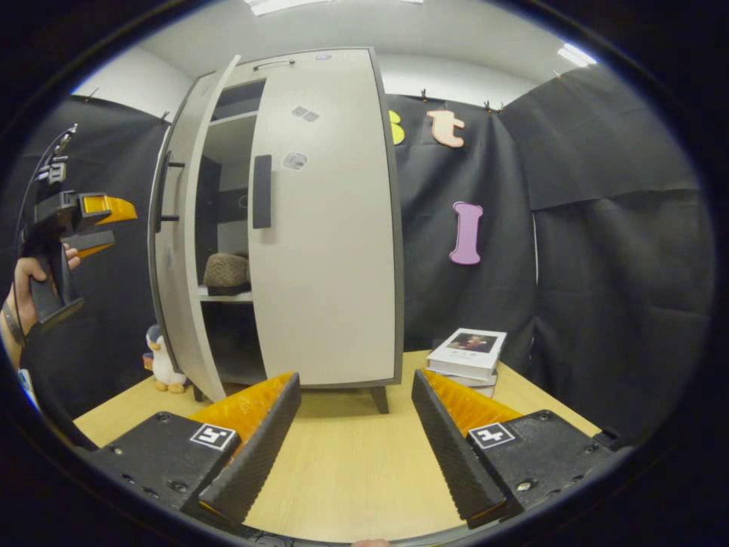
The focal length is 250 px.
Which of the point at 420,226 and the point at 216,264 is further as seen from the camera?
the point at 420,226

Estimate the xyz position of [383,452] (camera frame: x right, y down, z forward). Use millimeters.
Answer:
(41, 363, 323)

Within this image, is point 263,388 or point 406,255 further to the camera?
point 406,255

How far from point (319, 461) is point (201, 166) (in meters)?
0.861

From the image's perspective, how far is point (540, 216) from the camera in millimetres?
833

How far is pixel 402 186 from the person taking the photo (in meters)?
0.889

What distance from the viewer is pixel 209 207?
1.978 ft

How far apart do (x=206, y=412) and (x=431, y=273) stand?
930mm

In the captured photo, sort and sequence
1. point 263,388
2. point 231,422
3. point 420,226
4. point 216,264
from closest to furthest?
point 231,422
point 263,388
point 216,264
point 420,226

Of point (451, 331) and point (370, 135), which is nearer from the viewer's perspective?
point (370, 135)

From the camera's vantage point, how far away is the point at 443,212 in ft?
2.981

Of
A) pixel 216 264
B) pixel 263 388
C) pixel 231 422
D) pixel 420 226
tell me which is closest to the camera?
pixel 231 422

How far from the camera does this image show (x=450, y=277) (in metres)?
0.945

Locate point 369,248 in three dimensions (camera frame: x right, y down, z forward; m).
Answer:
(0.008, -0.048, 0.403)

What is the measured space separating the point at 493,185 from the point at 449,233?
34.8 centimetres

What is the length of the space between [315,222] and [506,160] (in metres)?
1.010

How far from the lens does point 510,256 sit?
36.29 inches

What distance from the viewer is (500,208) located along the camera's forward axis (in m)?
0.905

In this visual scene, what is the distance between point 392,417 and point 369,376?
0.138 m

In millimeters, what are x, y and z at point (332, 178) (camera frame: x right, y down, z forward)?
(-51, -181, 379)

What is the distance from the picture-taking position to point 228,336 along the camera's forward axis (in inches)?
25.23

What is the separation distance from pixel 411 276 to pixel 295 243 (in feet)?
2.081

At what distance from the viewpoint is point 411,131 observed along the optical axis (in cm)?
89.3
